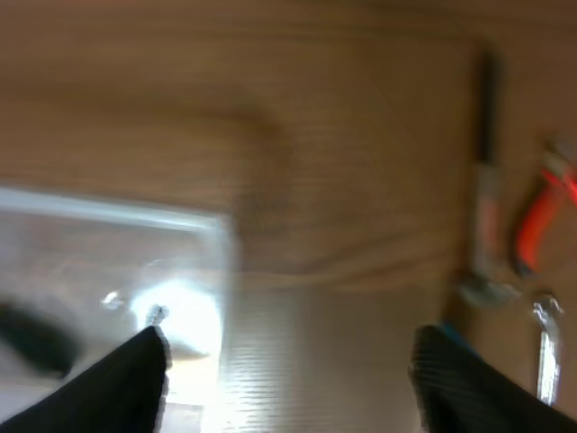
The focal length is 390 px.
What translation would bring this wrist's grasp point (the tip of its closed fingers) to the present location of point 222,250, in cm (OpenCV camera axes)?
(-5.1, -0.8, 21.0)

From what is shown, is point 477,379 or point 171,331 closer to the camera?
point 477,379

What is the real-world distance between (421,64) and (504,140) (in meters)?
0.087

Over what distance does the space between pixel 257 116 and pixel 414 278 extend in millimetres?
177

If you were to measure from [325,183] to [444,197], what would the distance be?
94 millimetres

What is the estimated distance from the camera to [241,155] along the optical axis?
0.295 m

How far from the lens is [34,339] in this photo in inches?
12.02

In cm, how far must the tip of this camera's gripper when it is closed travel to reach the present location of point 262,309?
22.2

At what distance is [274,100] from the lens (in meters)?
0.290

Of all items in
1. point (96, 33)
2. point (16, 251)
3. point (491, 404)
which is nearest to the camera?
point (491, 404)

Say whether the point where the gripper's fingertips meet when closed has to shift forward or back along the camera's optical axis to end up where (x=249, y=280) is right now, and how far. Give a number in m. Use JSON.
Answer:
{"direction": "forward", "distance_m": 0.214}

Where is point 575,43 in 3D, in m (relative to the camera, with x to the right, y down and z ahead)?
(0.216, -0.130, 0.290)

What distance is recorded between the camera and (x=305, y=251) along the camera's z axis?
1.007ft

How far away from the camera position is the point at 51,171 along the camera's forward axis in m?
0.293

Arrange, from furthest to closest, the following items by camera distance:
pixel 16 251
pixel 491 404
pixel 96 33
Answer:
pixel 16 251 → pixel 96 33 → pixel 491 404

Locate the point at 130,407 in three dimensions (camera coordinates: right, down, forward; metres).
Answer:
(-0.031, 0.037, 0.075)

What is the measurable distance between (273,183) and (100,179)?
131 millimetres

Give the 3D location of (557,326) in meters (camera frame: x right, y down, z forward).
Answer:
(0.223, 0.091, 0.320)

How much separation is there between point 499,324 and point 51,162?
14.83 inches

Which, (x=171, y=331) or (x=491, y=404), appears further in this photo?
(x=171, y=331)

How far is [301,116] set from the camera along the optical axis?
29.2 cm

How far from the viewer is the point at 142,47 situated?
0.926 ft

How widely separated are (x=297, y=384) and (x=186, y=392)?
9.1cm

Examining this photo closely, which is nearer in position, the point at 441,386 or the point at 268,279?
the point at 441,386

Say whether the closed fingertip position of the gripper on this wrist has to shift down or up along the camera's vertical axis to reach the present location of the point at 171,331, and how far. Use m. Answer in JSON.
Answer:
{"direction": "down", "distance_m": 0.058}

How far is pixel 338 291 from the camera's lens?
31.2 cm

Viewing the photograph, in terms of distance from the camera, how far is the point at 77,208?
0.297 metres
